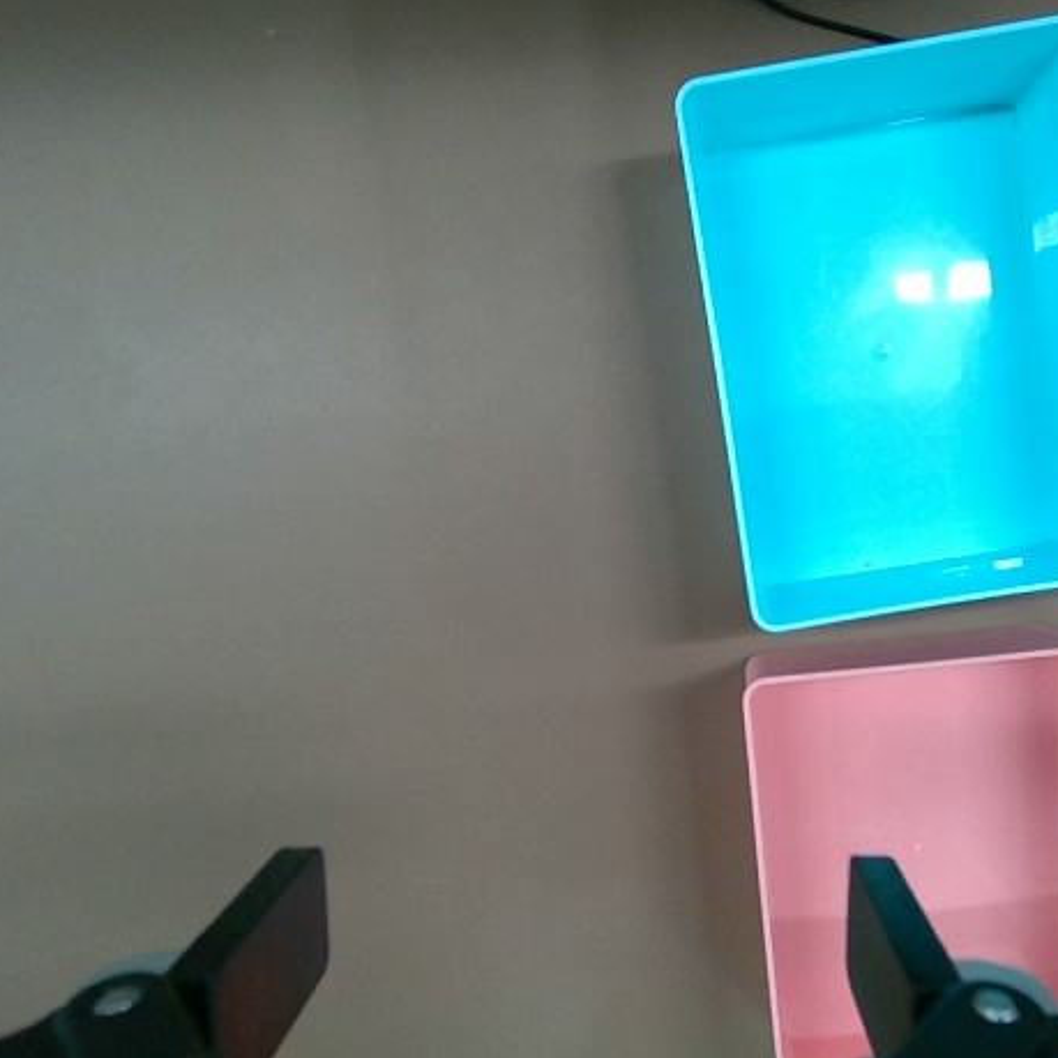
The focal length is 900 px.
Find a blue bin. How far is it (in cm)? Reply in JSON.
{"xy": [907, 206], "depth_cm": 60.1}
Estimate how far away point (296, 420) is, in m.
0.624
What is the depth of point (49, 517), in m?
0.635
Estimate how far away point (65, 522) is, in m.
0.635
